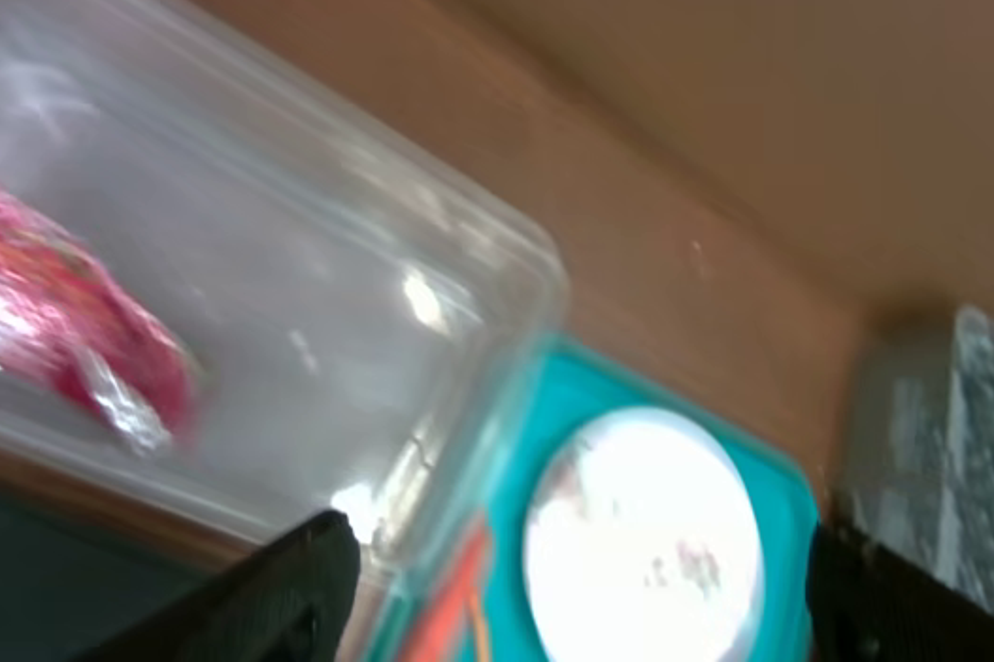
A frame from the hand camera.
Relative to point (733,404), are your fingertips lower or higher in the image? Lower
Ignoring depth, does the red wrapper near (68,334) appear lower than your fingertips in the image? No
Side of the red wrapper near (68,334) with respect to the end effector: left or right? Left
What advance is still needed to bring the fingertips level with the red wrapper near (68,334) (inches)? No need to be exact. 7 in
